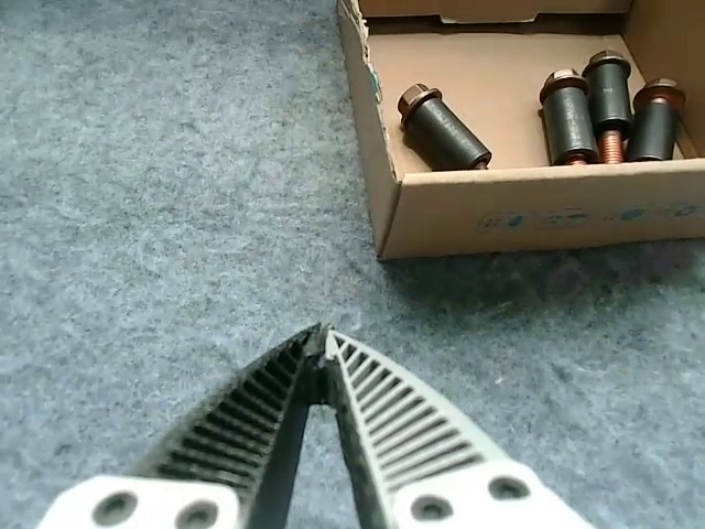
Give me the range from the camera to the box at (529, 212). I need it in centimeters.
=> About 17.1 centimeters
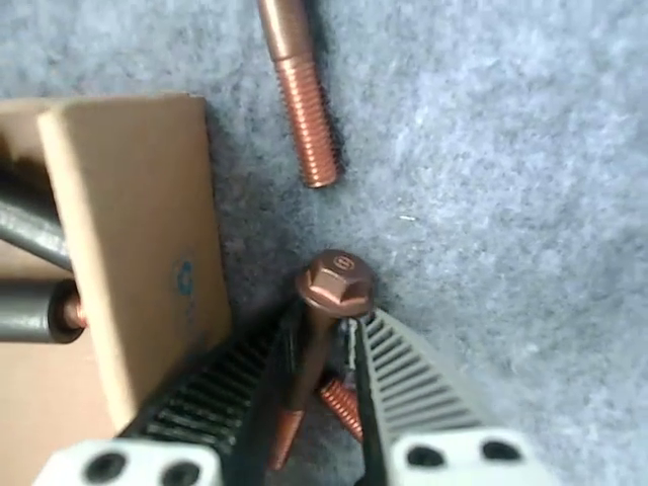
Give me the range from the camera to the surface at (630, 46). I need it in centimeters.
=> About 9.3 centimeters
